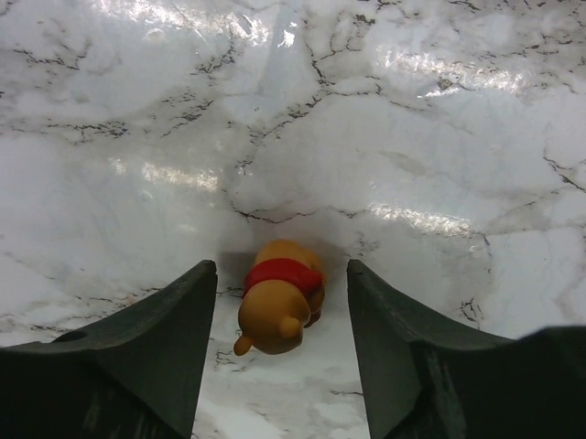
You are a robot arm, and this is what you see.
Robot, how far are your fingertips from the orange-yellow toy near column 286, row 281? 21 mm
